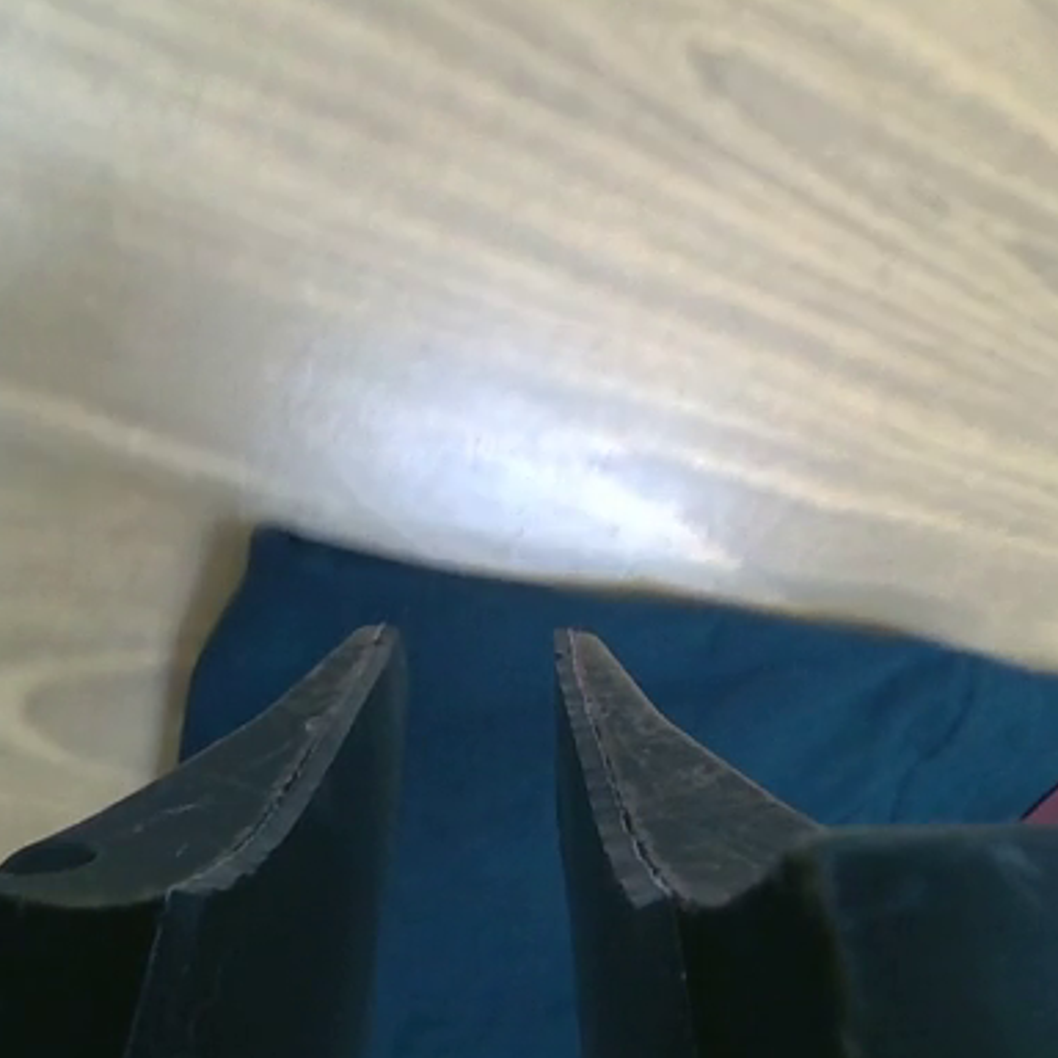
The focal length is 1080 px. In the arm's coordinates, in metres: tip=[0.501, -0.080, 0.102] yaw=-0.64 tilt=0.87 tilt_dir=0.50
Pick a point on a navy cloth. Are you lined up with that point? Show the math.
Navy cloth: pixel (855, 723)
Going straight down, the gripper lands at: (316, 567)
Error right in the picture ≈ 0.147 m
Error up in the picture ≈ -0.055 m
Picture right, in the arm's axes = (cos(yaw), sin(yaw)) = (cos(-0.64), sin(-0.64)) = (0.802, -0.597)
Picture up, in the arm's axes = (-sin(yaw), cos(yaw)) = (0.597, 0.802)
Move = error right × picture right + error up × picture up = 0.147 × (0.802, -0.597) + (-0.055) × (0.597, 0.802) = (0.085, -0.132) m
New position = tip + move = (0.501, -0.080) + (0.085, -0.132) = (0.586, -0.212) m
Length of the move = √(0.085² + (-0.132)²) = 0.157 m
Lined up (within 0.02 m)? 0.157 ≥ 0.02, so no
